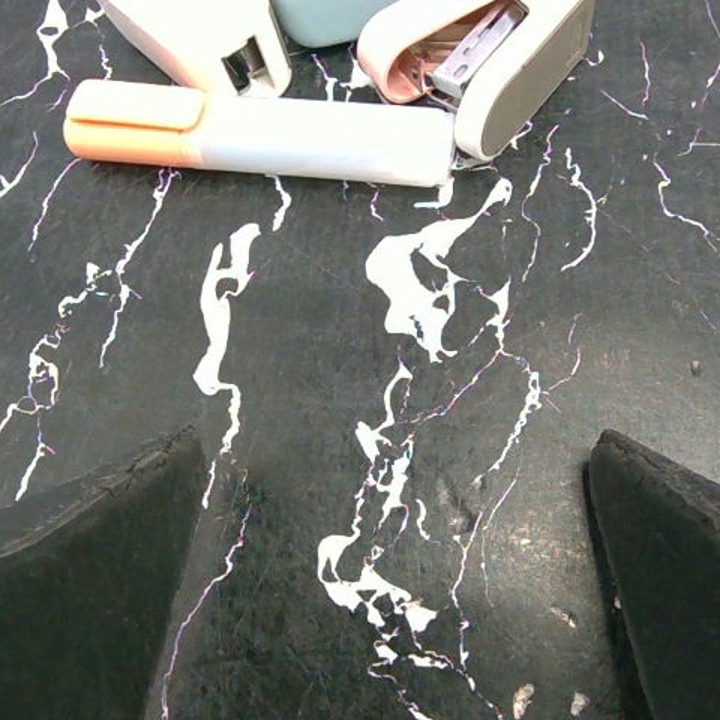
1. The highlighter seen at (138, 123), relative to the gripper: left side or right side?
Left.
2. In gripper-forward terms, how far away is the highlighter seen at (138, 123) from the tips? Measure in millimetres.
About 90mm along the axis.
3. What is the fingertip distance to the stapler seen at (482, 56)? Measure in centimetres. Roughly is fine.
Estimated at 11cm.
